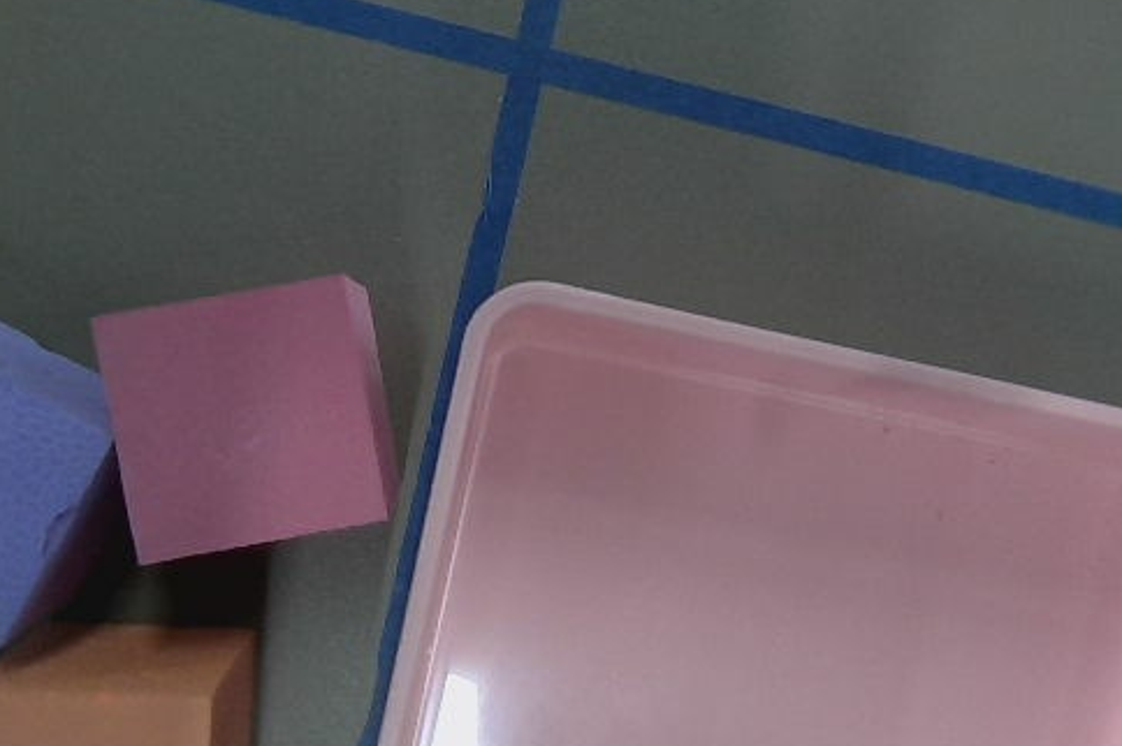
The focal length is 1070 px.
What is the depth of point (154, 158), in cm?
29.7
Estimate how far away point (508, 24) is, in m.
0.301
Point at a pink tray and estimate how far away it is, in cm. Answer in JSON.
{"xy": [826, 666], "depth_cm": 32.3}
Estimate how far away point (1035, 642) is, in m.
0.328
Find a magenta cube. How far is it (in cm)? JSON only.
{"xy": [244, 395], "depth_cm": 24.3}
